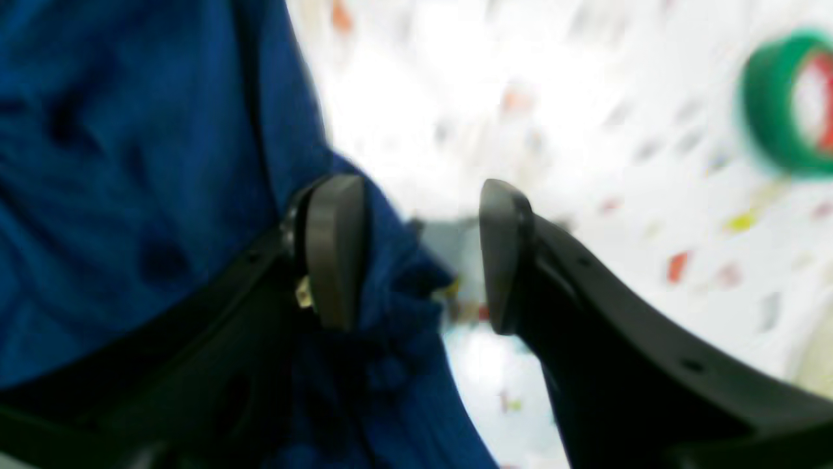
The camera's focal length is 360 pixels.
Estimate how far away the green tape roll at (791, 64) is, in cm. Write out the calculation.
Real size ≈ 4.2 cm
Opposite edges: (787, 38), (787, 168)
Apparent size = 168 − 38 = 130 px
Depth = focal length × real size ÷ apparent size = 360 × 4.2 ÷ 130 = 11.6 cm
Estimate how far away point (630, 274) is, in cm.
12.6
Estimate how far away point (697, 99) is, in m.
0.120
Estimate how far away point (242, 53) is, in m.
0.099
